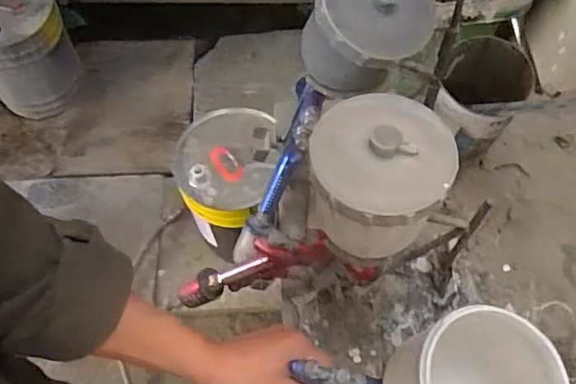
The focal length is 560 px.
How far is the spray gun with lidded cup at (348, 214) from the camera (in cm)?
53.3
